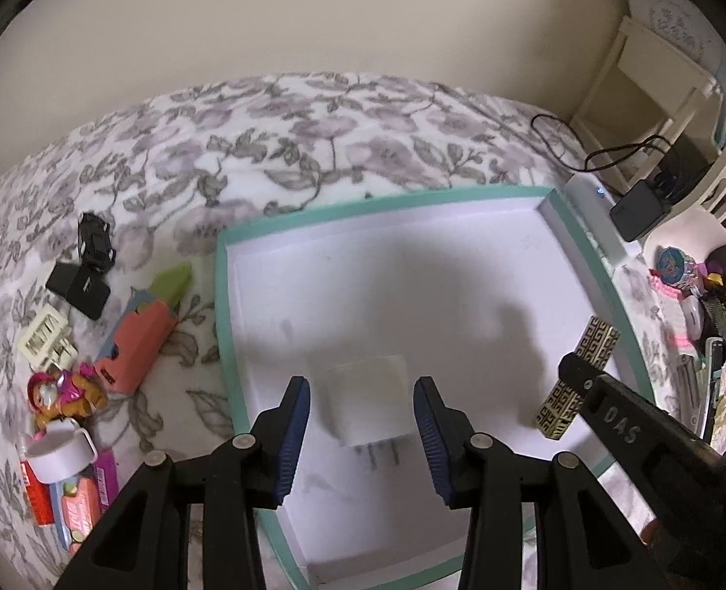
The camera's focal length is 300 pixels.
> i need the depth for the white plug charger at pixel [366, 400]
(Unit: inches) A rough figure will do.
6 in
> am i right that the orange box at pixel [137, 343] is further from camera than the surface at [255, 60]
Nope
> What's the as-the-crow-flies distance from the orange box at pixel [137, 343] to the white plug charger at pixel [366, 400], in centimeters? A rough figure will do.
14 cm
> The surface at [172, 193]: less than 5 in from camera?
Nope
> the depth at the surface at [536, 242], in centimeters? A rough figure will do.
23 cm
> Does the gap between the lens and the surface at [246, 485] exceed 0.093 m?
Nope
